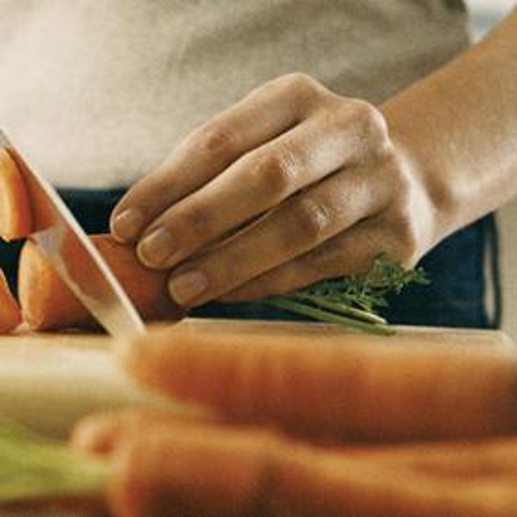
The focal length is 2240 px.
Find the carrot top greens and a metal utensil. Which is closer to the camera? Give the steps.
Carrot top greens: pixel (354, 297), depth: about 98.2 cm
Metal utensil: pixel (37, 186), depth: about 89.1 cm
Comparison: 89.1 < 98.2
Closer: metal utensil
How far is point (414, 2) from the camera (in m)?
1.157
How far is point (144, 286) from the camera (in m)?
0.959
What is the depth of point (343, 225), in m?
0.971
